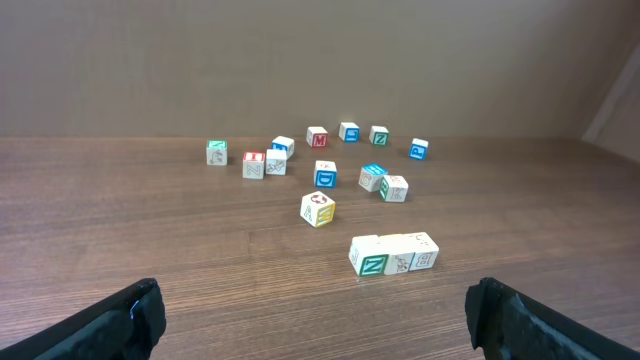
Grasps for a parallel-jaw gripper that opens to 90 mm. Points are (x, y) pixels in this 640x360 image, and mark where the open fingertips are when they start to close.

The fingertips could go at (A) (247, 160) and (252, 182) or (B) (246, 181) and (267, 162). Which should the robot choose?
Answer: A

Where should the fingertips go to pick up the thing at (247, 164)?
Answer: [[240, 162], [260, 182]]

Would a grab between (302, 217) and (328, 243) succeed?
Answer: No

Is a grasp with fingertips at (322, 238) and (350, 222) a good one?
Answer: No

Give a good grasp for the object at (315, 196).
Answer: [[298, 227], [344, 212]]

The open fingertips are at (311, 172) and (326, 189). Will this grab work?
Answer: Yes

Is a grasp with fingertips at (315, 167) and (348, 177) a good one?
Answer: No

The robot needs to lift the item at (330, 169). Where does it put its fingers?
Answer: [[308, 174], [342, 185]]

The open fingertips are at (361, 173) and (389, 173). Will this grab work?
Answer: No

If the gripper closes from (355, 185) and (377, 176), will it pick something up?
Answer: Yes

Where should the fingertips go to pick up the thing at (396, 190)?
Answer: [[357, 178], [403, 203]]

